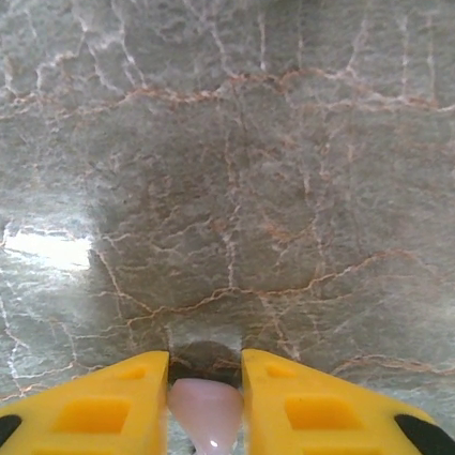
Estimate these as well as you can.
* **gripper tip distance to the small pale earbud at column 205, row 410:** 0.9 cm
